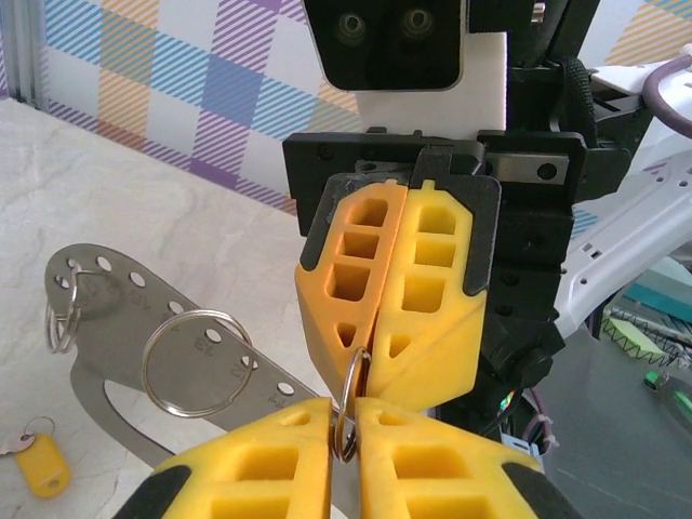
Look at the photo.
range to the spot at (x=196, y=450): 69 mm.
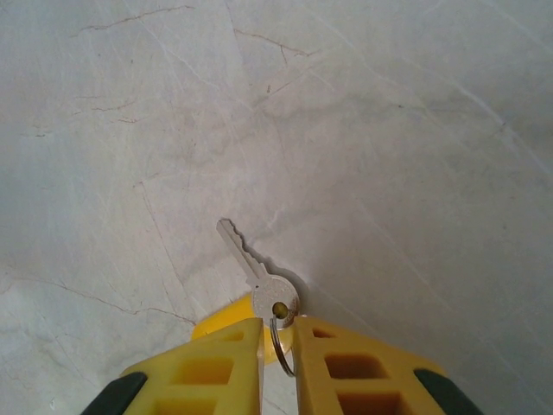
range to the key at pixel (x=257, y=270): 108 mm.
